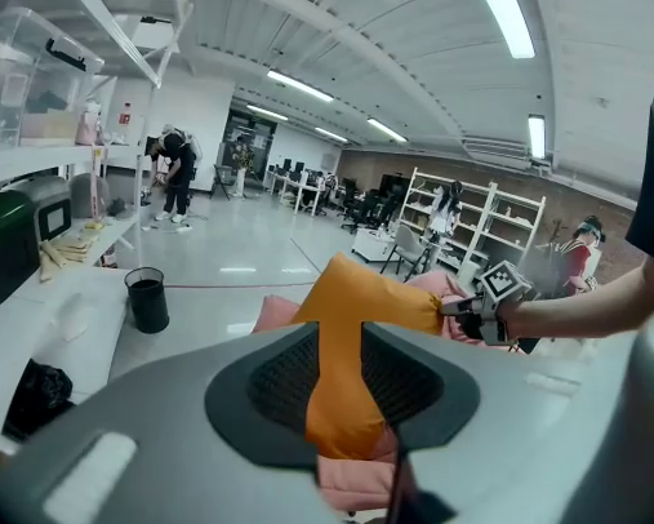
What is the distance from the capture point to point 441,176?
389.4cm

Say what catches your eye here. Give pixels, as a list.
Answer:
- cushion [361, 294]

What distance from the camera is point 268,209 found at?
4.222 m

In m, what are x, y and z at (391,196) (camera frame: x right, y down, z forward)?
(1.574, -1.567, 4.394)

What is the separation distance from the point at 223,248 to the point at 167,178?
1.269 meters

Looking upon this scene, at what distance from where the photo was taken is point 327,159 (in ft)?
17.496

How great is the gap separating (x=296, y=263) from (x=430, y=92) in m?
3.251

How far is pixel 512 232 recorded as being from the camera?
9.074ft

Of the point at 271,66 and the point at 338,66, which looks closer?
the point at 338,66

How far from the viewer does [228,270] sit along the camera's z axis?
1.862m

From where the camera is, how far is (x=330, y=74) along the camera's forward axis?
2362 mm

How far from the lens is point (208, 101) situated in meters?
3.046

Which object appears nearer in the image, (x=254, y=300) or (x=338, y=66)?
(x=254, y=300)

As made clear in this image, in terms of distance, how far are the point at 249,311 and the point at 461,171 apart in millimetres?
4849

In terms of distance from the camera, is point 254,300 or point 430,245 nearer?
point 254,300

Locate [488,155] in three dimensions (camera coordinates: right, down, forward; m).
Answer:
(3.152, -1.969, 2.713)

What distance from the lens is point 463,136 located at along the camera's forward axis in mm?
2887

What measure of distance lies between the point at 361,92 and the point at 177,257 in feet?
12.802
